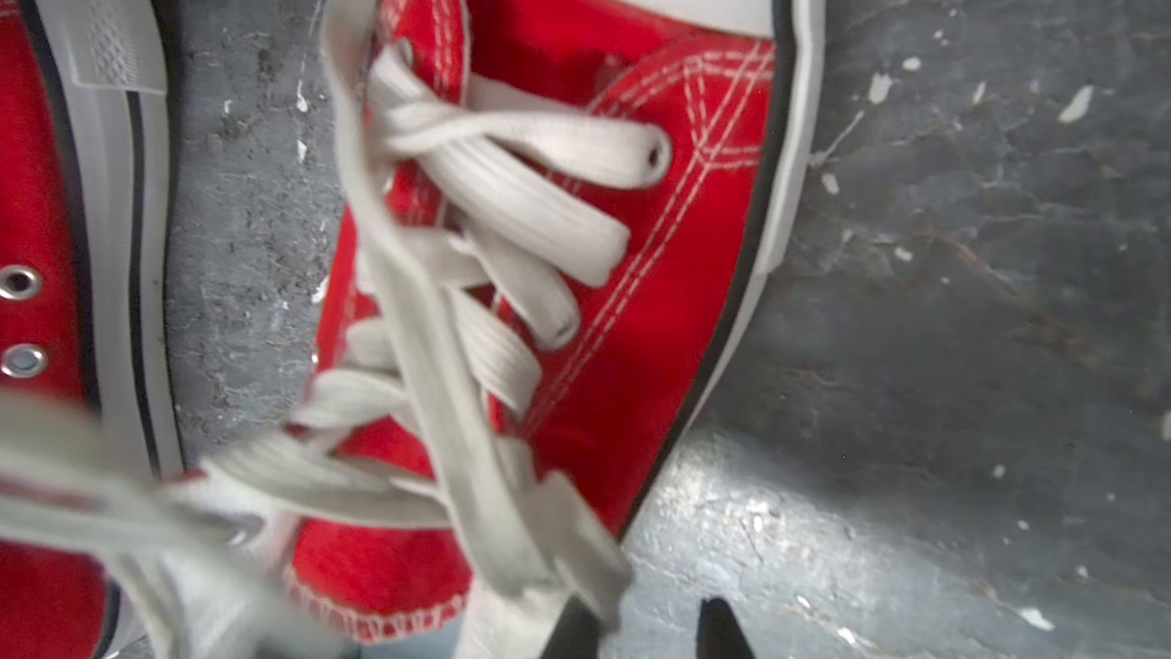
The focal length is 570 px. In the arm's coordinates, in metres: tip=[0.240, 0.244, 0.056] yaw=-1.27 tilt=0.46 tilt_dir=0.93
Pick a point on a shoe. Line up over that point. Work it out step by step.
Shoe: at (21, 57)
Going straight down, the gripper lands at: (714, 497)
Gap right in the picture ~ -0.172 m
Gap up in the picture ~ 0.100 m
Picture right, in the arm's axes = (cos(yaw), sin(yaw)) = (cos(-1.27), sin(-1.27)) = (0.296, -0.955)
Picture up, in the arm's axes = (-sin(yaw), cos(yaw)) = (0.955, 0.296)
Move = gap right * picture right + gap up * picture up = -0.172 * (0.296, -0.955) + 0.100 * (0.955, 0.296) = (0.045, 0.194) m
Goal = tip + move = (0.240, 0.244) + (0.045, 0.194) = (0.285, 0.438) m
Distance to move = sqrt(0.045**2 + 0.194**2) = 0.199 m
Already lined up (within 0.02 m)? 0.199 >= 0.02, so no
